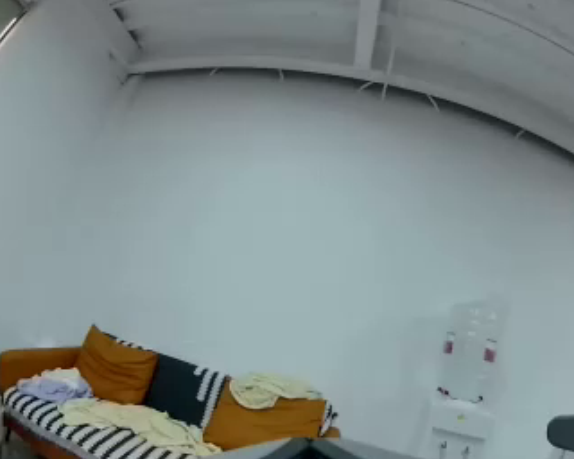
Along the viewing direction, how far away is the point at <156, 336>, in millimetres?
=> 1469 mm
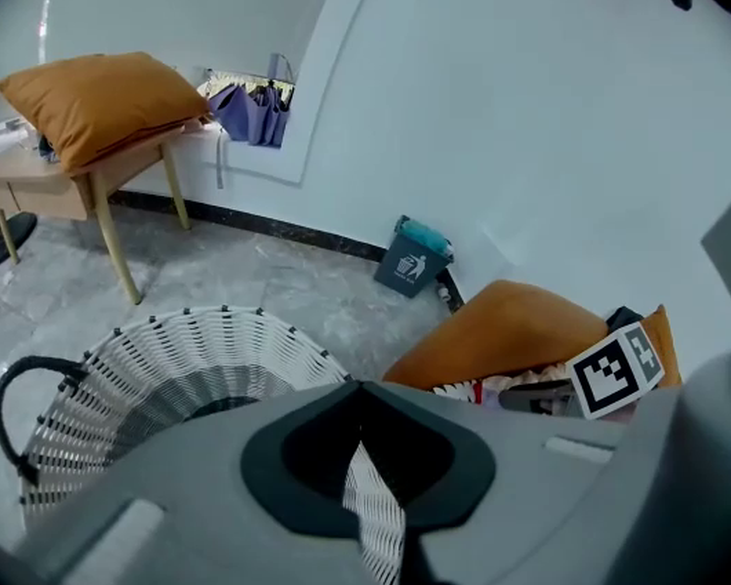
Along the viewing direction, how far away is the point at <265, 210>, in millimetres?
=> 784 mm
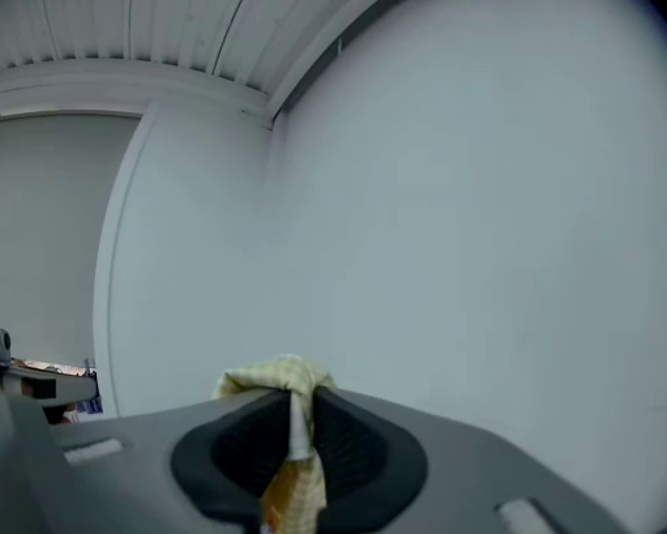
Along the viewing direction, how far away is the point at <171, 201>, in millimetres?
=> 972 mm
